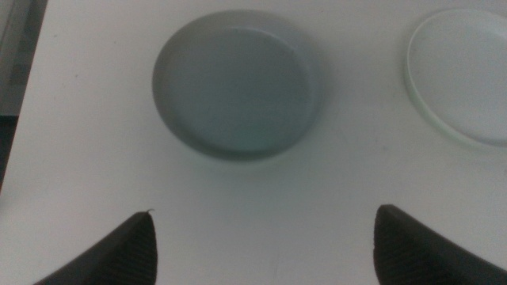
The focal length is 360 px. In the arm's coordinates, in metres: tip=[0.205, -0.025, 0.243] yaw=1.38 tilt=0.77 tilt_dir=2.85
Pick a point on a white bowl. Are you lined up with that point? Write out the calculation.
White bowl: at (464, 71)
Where the gripper would land if lowered straight down: (240, 266)
Offset right in the image ~ 0.269 m
Offset up in the image ~ 0.209 m
Image right, in the arm's axes = (cos(yaw), sin(yaw)) = (cos(1.38), sin(1.38)) = (0.190, 0.982)
Image up, in the arm's axes = (-sin(yaw), cos(yaw)) = (-0.982, 0.190)
Move = offset right * image right + offset up * image up = 0.269 * (0.190, 0.982) + 0.209 * (-0.982, 0.190) = (-0.154, 0.304) m
Target = tip + move = (0.205, -0.025) + (-0.154, 0.304) = (0.051, 0.279) m
Length of the move = sqrt((-0.154)**2 + 0.304**2) = 0.341 m
Lined up (within 0.02 m)? 0.341 >= 0.02, so no
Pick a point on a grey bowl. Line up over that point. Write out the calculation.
Grey bowl: at (237, 83)
Where the gripper would land if lowered straight down: (240, 266)
Offset right in the image ~ 0.001 m
Offset up in the image ~ 0.191 m
Image right, in the arm's axes = (cos(yaw), sin(yaw)) = (cos(1.38), sin(1.38)) = (0.190, 0.982)
Image up, in the arm's axes = (-sin(yaw), cos(yaw)) = (-0.982, 0.190)
Move = offset right * image right + offset up * image up = 0.001 * (0.190, 0.982) + 0.191 * (-0.982, 0.190) = (-0.187, 0.037) m
Target = tip + move = (0.205, -0.025) + (-0.187, 0.037) = (0.018, 0.012) m
Length of the move = sqrt((-0.187)**2 + 0.037**2) = 0.191 m
Lined up before the move (within 0.02 m)? 0.191 >= 0.02, so no
